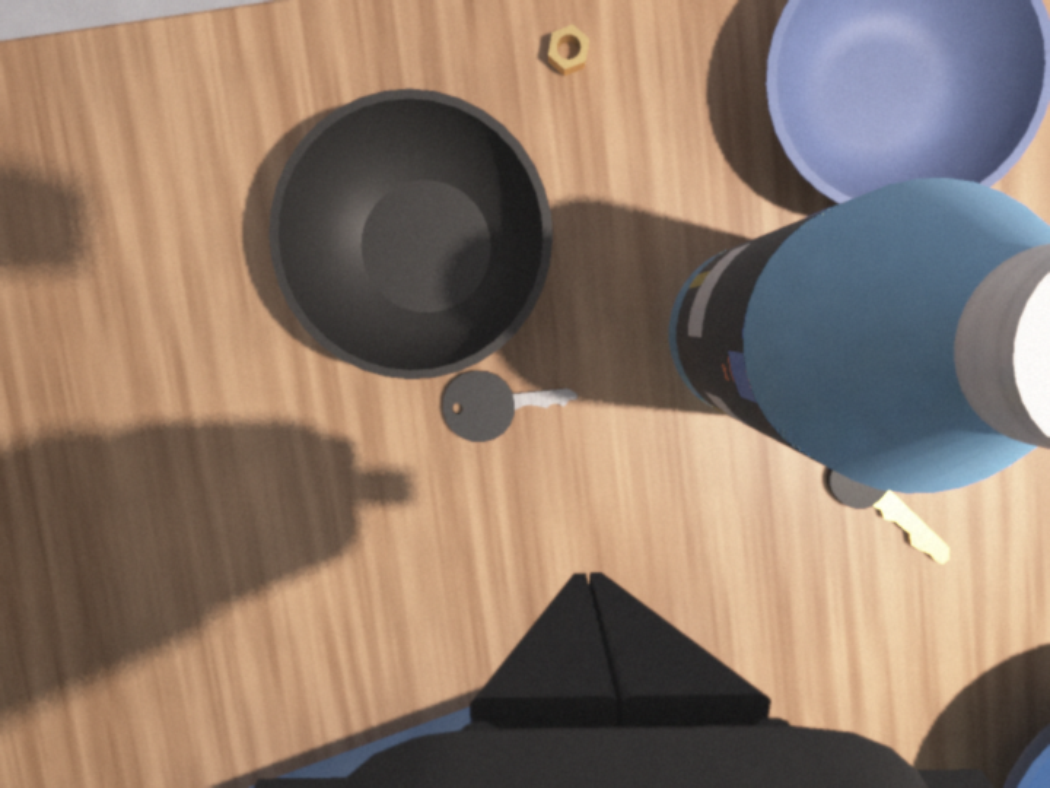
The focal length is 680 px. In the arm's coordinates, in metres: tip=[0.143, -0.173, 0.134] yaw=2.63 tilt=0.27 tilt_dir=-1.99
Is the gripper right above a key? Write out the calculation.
Key: at (490, 404)
Spot straight below the gripper: (568, 459)
Error right in the image ≈ -0.028 m
Error up in the image ≈ 0.022 m
Image right, in the arm's axes = (cos(yaw), sin(yaw)) = (cos(2.63), sin(2.63)) = (-0.872, 0.490)
Image up, in the arm's axes = (-sin(yaw), cos(yaw)) = (-0.490, -0.872)
Move = error right × image right + error up × image up = -0.028 × (-0.872, 0.490) + 0.022 × (-0.490, -0.872) = (0.014, -0.033) m
New position = tip + move = (0.143, -0.173) + (0.014, -0.033) = (0.157, -0.206) m
Length of the move = √(0.014² + (-0.033)²) = 0.036 m
Lined up (within 0.02 m)? 0.036 ≥ 0.02, so no
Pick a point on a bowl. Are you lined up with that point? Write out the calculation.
Bowl: at (410, 234)
Spot straight below the gripper: (568, 459)
Error right in the image ≈ -0.055 m
Error up in the image ≈ 0.084 m
Image right, in the arm's axes = (cos(yaw), sin(yaw)) = (cos(2.63), sin(2.63)) = (-0.872, 0.490)
Image up, in the arm's axes = (-sin(yaw), cos(yaw)) = (-0.490, -0.872)
Move = error right × image right + error up × image up = -0.055 × (-0.872, 0.490) + 0.084 × (-0.490, -0.872) = (0.007, -0.100) m
New position = tip + move = (0.143, -0.173) + (0.007, -0.100) = (0.150, -0.273) m
Length of the move = √(0.007² + (-0.100)²) = 0.100 m
Lined up (within 0.02 m)? 0.100 ≥ 0.02, so no
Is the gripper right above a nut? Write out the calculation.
Nut: at (573, 38)
Spot straight below the gripper: (568, 459)
Error right in the image ≈ 0.003 m
Error up in the image ≈ 0.147 m
Image right, in the arm's axes = (cos(yaw), sin(yaw)) = (cos(2.63), sin(2.63)) = (-0.872, 0.490)
Image up, in the arm's axes = (-sin(yaw), cos(yaw)) = (-0.490, -0.872)
Move = error right × image right + error up × image up = 0.003 × (-0.872, 0.490) + 0.147 × (-0.490, -0.872) = (-0.075, -0.127) m
New position = tip + move = (0.143, -0.173) + (-0.075, -0.127) = (0.068, -0.300) m
Length of the move = √((-0.075)² + (-0.127)²) = 0.147 m
Lined up (within 0.02 m)? 0.147 ≥ 0.02, so no
